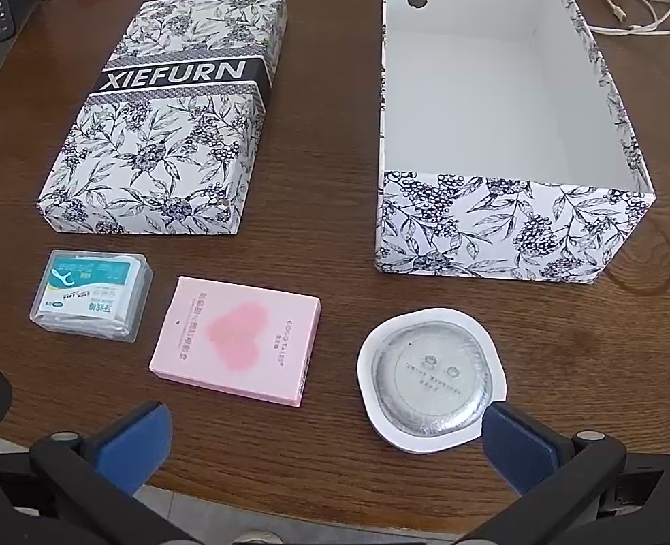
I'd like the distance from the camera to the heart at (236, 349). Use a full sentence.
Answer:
In this image, the depth of the heart at (236, 349) is roughly 28.9 centimeters.
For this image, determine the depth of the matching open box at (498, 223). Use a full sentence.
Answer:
In this image, the depth of the matching open box at (498, 223) is roughly 26.5 centimeters.
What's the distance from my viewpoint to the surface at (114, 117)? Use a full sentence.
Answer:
The surface at (114, 117) lies at roughly 36.7 centimeters from the camera.
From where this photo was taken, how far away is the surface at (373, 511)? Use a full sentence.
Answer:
Along the camera's viewing axis, the surface at (373, 511) is 25.8 centimeters out.
